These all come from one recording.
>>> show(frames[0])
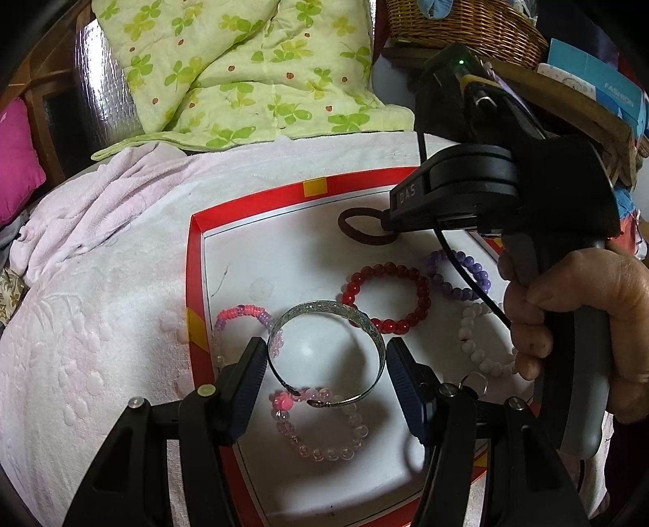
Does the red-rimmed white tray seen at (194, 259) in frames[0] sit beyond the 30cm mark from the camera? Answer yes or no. No
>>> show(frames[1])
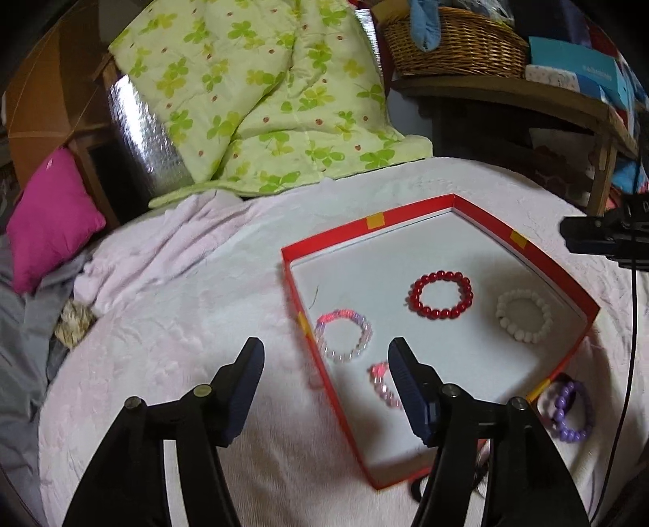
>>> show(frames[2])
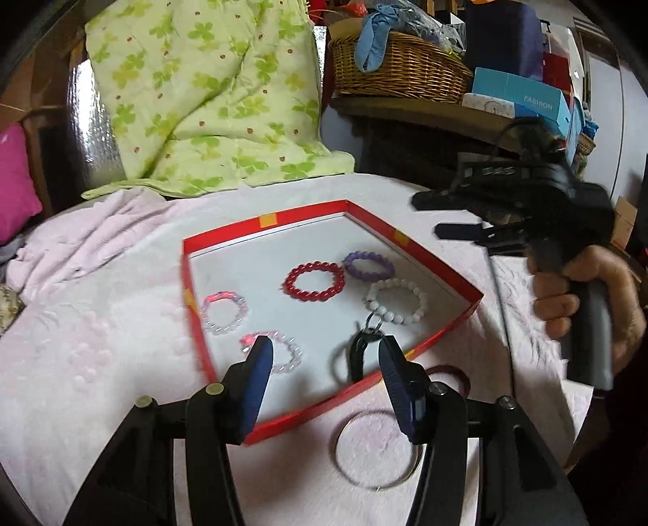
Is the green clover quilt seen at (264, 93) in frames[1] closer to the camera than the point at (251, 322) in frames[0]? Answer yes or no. No
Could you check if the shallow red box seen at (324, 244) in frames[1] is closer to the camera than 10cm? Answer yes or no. No
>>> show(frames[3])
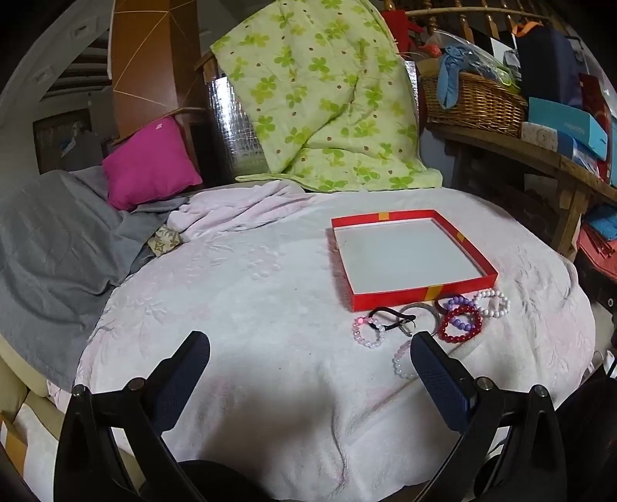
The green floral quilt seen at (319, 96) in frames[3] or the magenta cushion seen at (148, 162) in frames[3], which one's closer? The magenta cushion
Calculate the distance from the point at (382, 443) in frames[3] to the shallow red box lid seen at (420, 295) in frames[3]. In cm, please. Approx. 21.1cm
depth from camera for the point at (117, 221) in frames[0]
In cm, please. Approx. 28.2cm
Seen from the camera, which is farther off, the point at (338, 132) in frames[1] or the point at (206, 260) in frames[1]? The point at (338, 132) in frames[1]
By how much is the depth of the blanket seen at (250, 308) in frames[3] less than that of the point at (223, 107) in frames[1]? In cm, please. 20.8cm
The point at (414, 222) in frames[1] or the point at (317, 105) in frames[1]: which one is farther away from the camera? The point at (317, 105) in frames[1]
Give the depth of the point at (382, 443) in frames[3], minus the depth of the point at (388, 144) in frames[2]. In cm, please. -83.6cm
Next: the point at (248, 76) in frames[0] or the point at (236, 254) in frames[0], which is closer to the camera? The point at (236, 254) in frames[0]
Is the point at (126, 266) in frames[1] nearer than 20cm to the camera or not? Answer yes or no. No
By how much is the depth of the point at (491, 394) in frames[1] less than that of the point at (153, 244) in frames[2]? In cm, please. 21.4cm
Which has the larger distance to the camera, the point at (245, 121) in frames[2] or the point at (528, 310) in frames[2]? The point at (245, 121) in frames[2]
